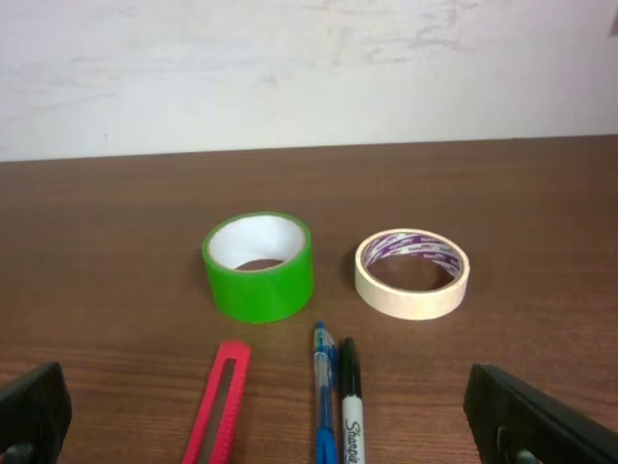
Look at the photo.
Of the surface at x=475, y=432 and the surface at x=196, y=353, the lower depth value goes to the surface at x=475, y=432.
The estimated depth of the surface at x=160, y=121 from the camera is 606 millimeters.
The extra depth of the surface at x=551, y=308 over the surface at x=345, y=438 is 93 millimeters.
The depth at the surface at x=85, y=311 is 353 millimeters.
The vector from the surface at x=475, y=432 to the surface at x=345, y=438 has a length of 170 millimeters.
The depth of the surface at x=339, y=84 is 574 millimeters.
